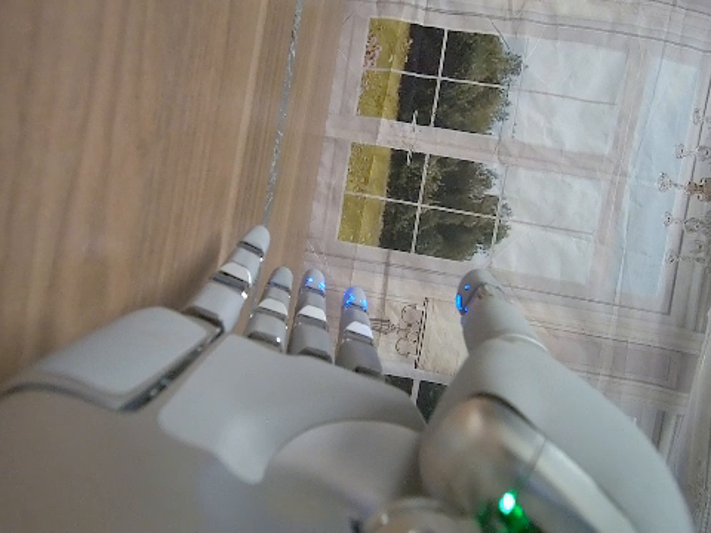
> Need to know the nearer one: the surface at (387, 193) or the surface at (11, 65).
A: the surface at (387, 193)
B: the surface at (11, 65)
B
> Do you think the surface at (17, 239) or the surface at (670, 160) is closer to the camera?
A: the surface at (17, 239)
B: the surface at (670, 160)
A
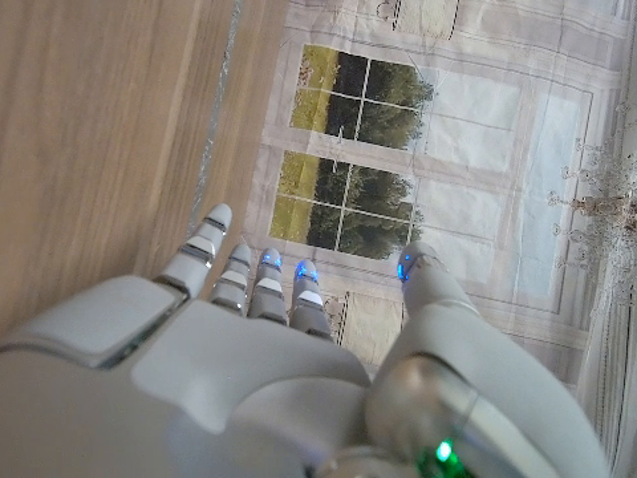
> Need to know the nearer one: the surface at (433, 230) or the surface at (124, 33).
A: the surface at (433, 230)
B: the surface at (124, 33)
B
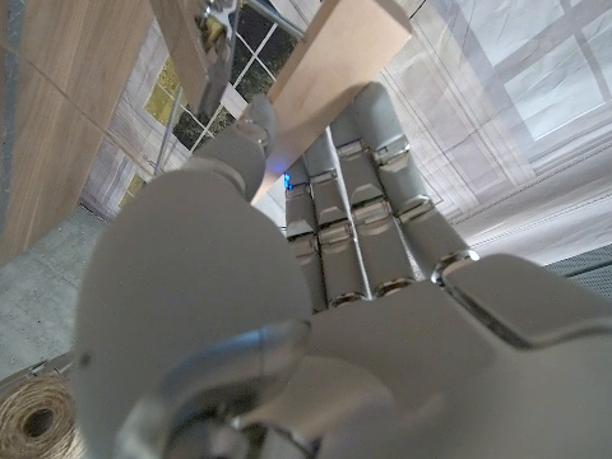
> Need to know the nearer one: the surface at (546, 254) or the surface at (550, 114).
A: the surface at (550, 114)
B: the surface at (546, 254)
A
